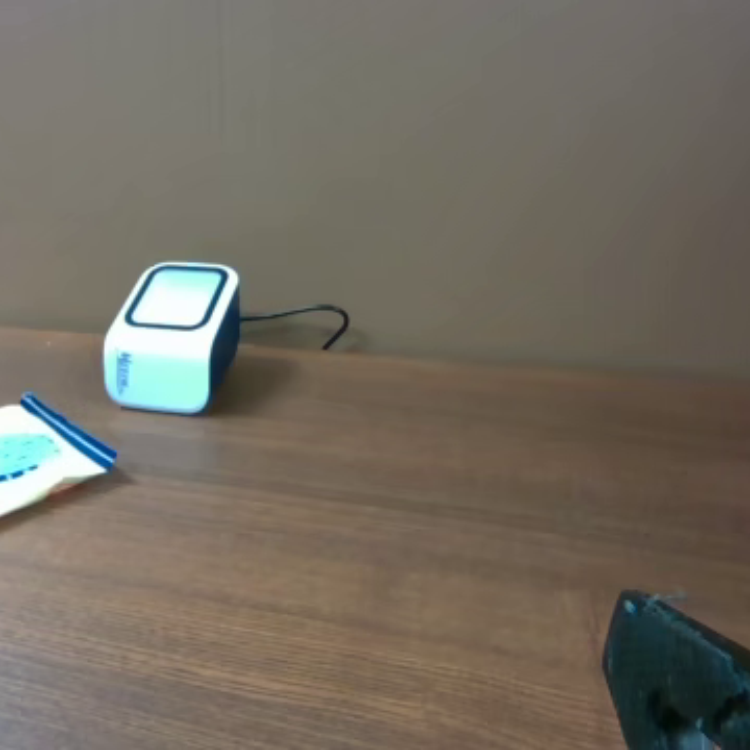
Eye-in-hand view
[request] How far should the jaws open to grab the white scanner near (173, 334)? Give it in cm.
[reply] roughly 10.5 centimeters
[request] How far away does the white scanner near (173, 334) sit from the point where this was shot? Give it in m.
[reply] roughly 0.520 meters
